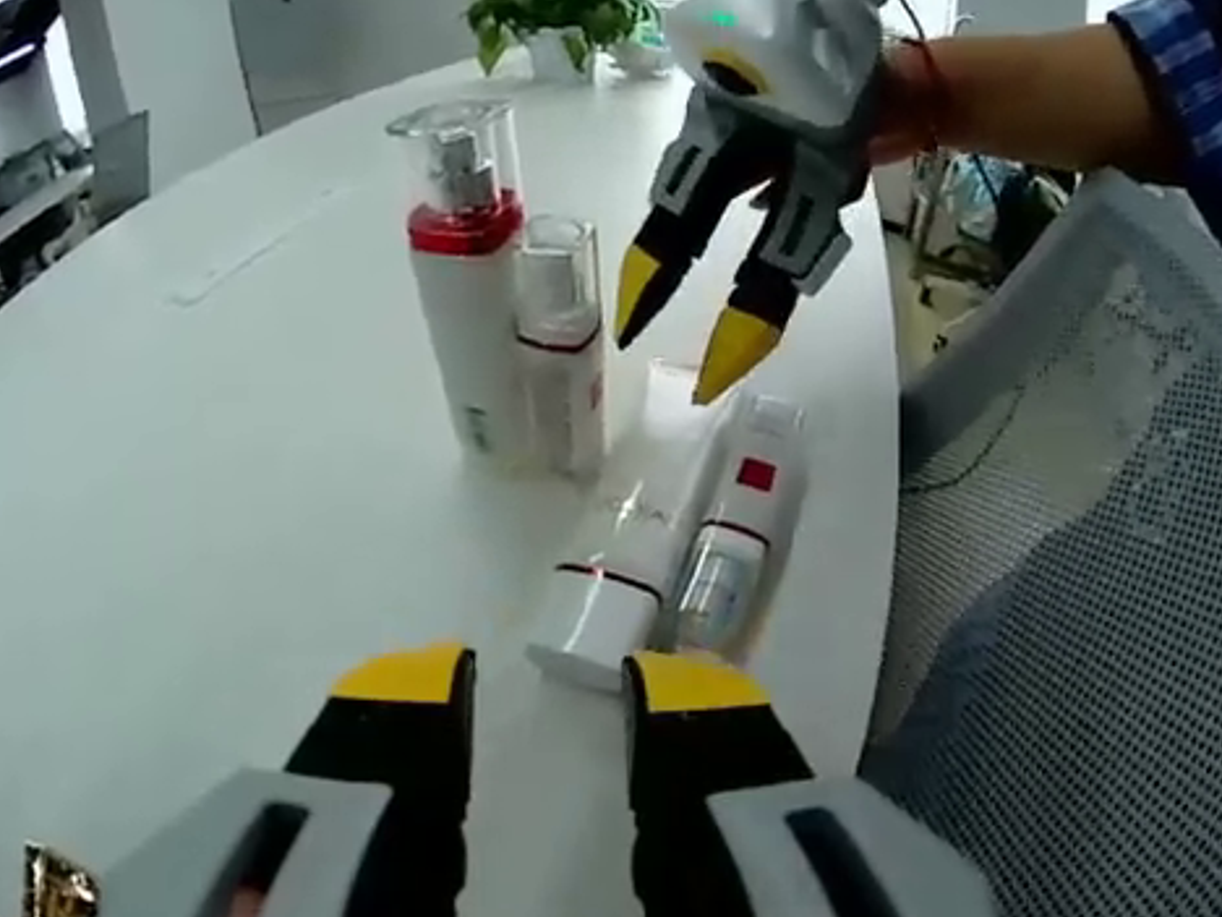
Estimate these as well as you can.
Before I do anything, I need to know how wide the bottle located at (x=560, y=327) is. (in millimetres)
around 30 millimetres
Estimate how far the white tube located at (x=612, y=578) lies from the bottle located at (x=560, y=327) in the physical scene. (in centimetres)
around 9.2 centimetres
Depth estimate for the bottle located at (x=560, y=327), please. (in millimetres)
around 197 millimetres
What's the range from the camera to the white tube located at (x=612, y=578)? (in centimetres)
around 18.9 centimetres
